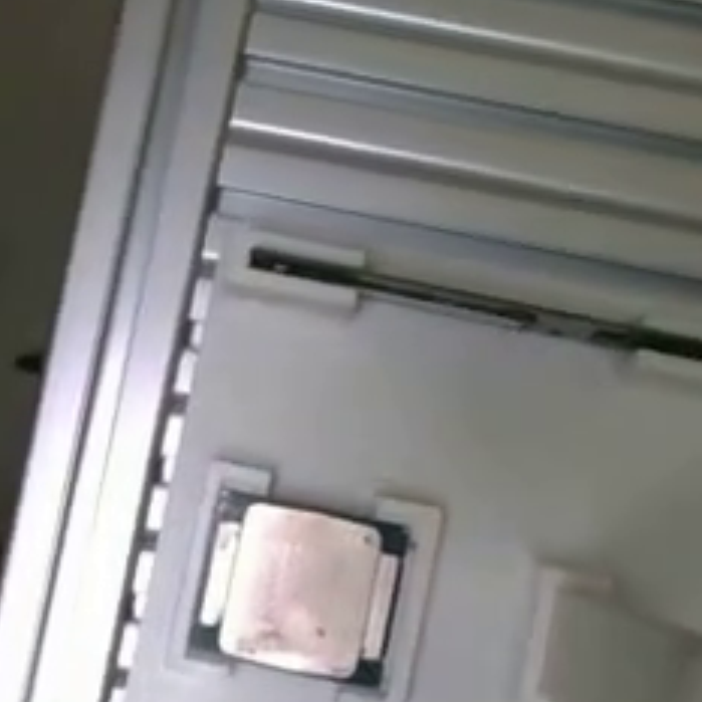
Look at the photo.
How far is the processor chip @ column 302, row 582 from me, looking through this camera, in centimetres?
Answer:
31.7
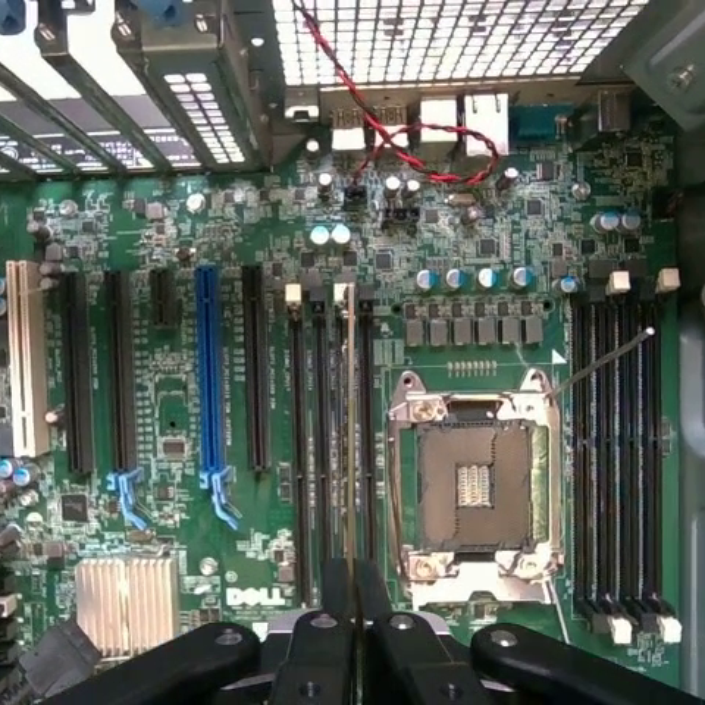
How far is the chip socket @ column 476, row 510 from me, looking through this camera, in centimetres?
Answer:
25.8
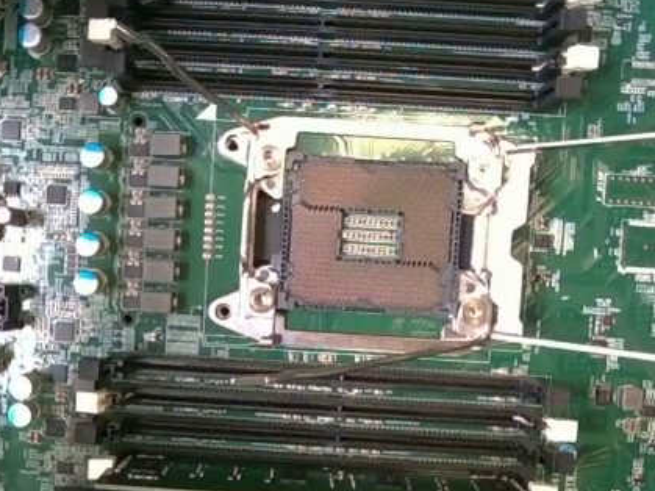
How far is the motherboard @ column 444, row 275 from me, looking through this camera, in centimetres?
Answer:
20.4
